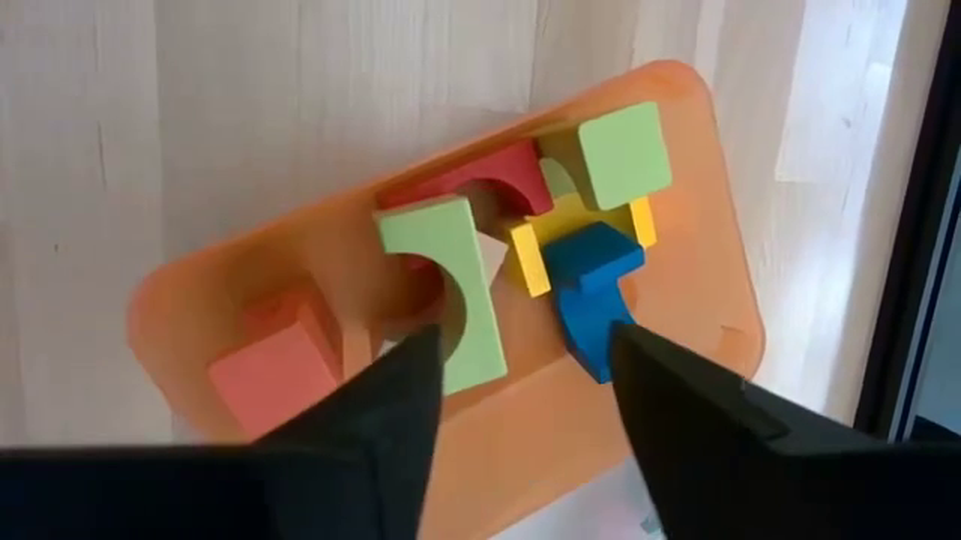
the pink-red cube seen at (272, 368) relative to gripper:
left by 3 in, down by 1 in, forward by 1 in
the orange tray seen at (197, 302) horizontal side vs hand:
left
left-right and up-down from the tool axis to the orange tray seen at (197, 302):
left by 5 in, down by 1 in
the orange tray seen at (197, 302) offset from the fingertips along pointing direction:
3 in
